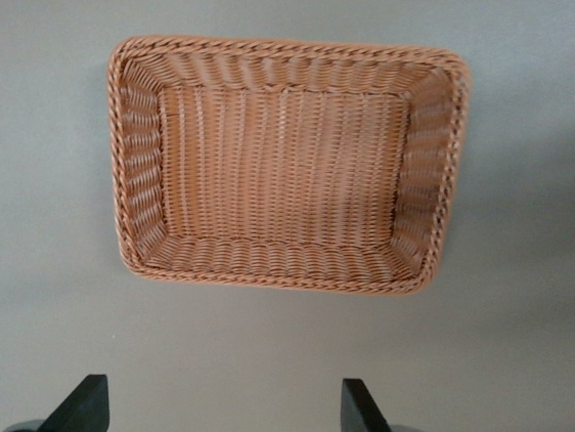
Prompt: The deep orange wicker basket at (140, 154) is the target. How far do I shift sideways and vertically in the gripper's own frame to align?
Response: left 11.0 cm, up 14.3 cm

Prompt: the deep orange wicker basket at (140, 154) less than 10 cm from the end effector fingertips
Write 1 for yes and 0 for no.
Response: 0

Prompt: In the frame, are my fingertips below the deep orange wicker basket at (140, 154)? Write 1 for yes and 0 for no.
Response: 1

